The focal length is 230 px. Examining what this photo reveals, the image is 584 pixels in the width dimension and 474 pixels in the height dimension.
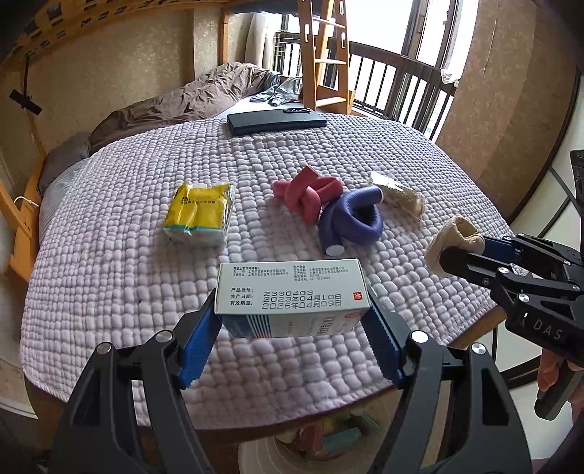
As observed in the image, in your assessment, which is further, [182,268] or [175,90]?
[175,90]

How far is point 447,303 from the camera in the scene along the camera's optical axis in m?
0.162

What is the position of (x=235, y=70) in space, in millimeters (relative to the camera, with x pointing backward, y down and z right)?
(-1583, -1510, -488)

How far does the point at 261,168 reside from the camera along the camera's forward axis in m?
0.252

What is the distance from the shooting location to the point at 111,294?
0.458 ft

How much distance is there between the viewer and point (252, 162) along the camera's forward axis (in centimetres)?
26.0

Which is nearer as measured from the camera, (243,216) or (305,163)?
(243,216)

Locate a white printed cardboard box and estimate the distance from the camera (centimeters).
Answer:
[290,297], 9.6 centimeters

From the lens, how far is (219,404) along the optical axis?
0.350 ft

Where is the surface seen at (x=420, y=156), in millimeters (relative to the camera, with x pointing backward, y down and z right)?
(-334, -146, 233)

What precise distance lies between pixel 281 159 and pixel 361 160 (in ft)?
0.364

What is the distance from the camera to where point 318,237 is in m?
0.196

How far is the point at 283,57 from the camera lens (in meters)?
2.007

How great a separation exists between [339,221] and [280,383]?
12.5cm

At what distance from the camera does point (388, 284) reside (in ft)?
0.562

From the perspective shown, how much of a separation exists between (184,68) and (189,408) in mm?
2638

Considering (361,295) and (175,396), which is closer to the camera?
(175,396)

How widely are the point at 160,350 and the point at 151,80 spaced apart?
8.185 feet
